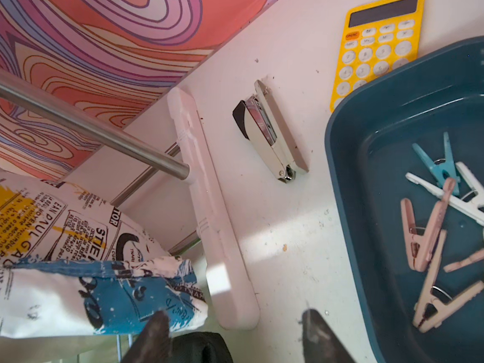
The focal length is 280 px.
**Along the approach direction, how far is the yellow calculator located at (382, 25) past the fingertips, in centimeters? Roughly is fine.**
The yellow calculator located at (382, 25) is 31 centimeters ahead.

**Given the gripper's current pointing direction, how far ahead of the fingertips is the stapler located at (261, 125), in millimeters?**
Estimated 315 millimeters.

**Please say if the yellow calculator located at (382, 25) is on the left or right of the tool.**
The answer is right.

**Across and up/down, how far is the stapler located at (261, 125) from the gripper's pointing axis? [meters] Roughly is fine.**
Aligning the claw with the stapler located at (261, 125) in the gripper frame takes 0.04 meters right and 0.04 meters down.

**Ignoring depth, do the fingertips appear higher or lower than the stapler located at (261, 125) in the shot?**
The fingertips are lower in the shot.

